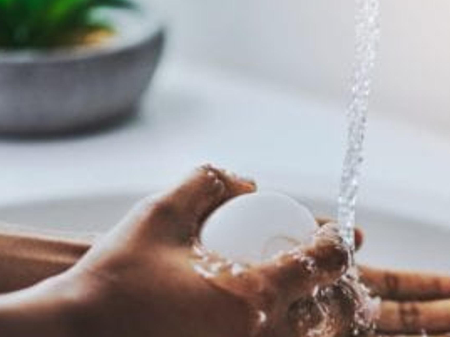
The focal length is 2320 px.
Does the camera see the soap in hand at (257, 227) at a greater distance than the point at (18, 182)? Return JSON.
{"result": false}
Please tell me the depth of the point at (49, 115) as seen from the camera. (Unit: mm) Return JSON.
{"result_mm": 1317}
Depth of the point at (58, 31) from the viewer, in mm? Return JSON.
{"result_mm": 1353}
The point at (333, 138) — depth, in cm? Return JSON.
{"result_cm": 133.0}
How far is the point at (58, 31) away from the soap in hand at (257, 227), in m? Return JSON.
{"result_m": 0.358}
